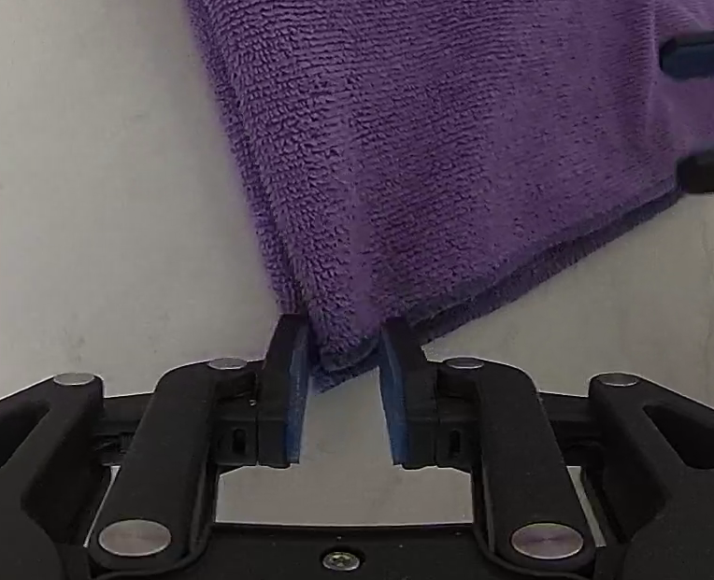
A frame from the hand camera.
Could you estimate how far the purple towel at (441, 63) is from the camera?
0.193 m.

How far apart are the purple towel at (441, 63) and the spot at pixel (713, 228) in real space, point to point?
0.163 m.

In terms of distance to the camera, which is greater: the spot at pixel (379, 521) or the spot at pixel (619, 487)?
The spot at pixel (379, 521).

